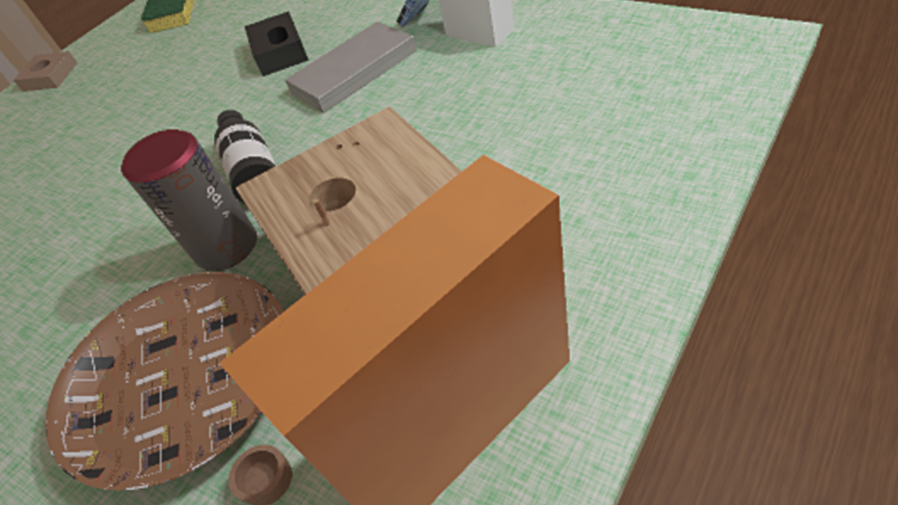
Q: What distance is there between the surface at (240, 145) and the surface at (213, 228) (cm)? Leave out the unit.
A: 12.0
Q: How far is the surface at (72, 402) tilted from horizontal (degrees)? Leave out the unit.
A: 40
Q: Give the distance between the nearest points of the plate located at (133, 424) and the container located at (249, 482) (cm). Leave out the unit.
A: 1.0
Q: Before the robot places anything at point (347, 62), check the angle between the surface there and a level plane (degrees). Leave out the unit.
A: 0
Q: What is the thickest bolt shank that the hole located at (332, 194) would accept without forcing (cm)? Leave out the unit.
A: 4.1
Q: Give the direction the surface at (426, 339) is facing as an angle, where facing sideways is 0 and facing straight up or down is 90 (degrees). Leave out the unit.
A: 0
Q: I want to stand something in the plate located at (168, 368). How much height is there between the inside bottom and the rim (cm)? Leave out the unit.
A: 2.0
